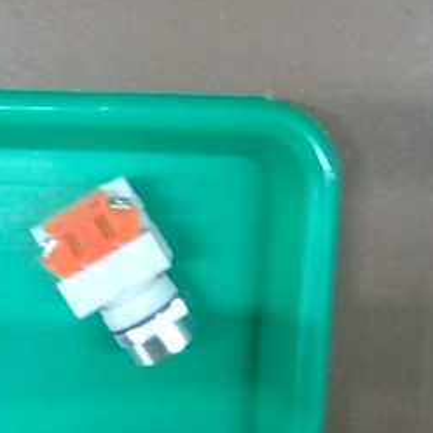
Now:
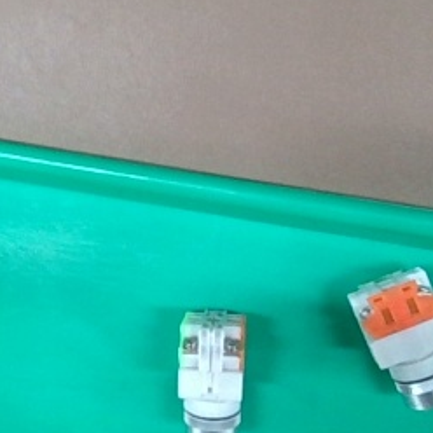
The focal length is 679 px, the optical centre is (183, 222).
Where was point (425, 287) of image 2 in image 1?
[121, 198]
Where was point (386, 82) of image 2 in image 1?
out of view
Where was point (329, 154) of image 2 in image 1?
out of view
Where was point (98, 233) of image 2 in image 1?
out of view
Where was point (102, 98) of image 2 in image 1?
out of view
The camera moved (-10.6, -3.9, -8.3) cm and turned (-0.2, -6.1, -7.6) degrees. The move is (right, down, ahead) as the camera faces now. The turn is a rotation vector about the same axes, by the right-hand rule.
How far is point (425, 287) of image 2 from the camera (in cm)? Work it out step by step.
Same point in image 1: (121, 198)
Lens distortion: small
With the camera's turn undone = (121, 198) rotated by (0.2, 6.1, 7.6) degrees = (197, 193)
Parallax in x = 197 - 425 = -228 px
Pixels from centre = 197 - 183 = 14 px
Depth = (focal length * move right - pixels from centre * move ahead) / parallax = (679 * (-10.6) - 14 * (-8.3)) / (-228) = (-7197.4 - (-116.2)) / (-228) = -7081.2 / (-228) = 31.1 cm
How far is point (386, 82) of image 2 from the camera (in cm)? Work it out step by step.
Same point in image 1: out of view, so can't triangulate
Depth ~ 32.3 cm
